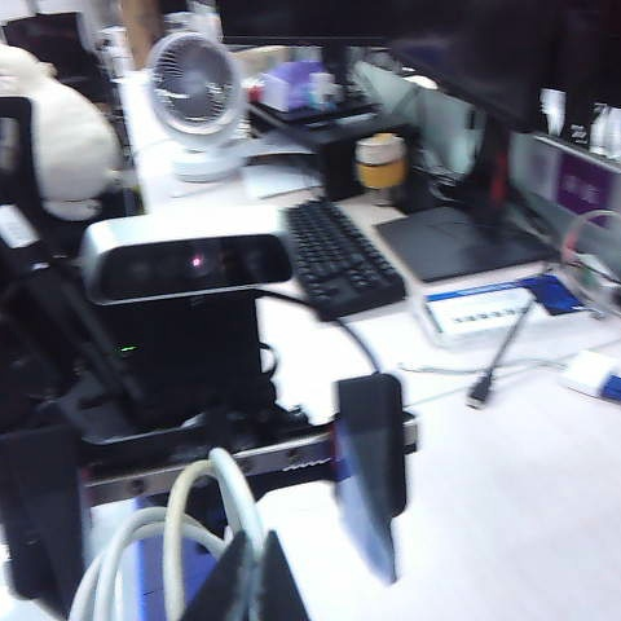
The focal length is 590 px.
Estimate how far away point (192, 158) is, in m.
1.344
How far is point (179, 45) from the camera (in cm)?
124.9
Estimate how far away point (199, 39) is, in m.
1.253
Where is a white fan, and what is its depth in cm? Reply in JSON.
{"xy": [198, 100], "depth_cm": 132.1}
